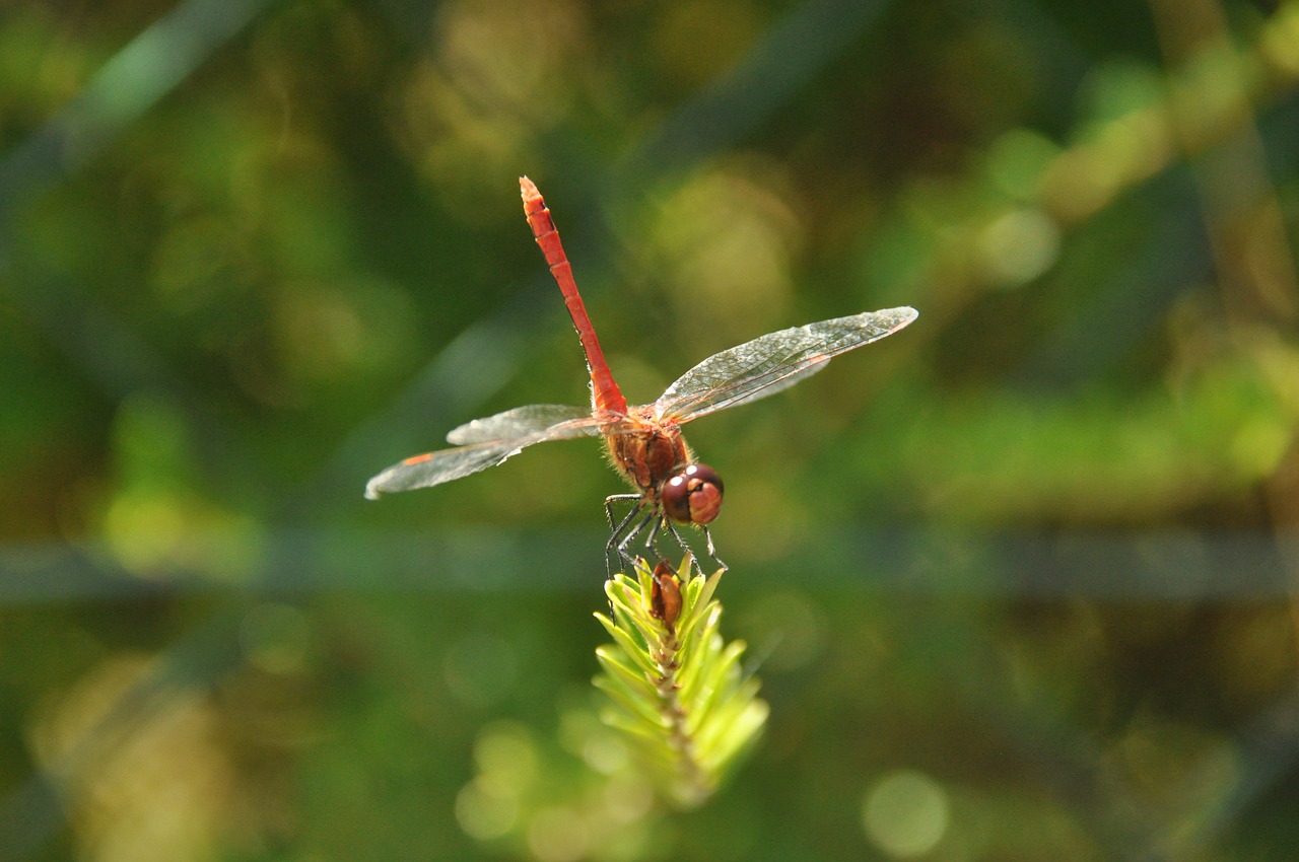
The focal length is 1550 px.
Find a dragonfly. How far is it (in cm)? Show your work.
Pixel: (641, 426)
Opposite edges: (369, 481), (914, 316)
Span in pixels = sqrt((914 - 369)**2 + (481 - 316)**2) = 569 px
Actual span ~ 6.1 cm
Depth = focal length * actual span / span in pixels = 1550 * 6.1 / 569 = 16.6 cm
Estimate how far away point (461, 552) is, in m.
0.211
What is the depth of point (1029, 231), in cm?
20.1
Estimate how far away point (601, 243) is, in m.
0.224
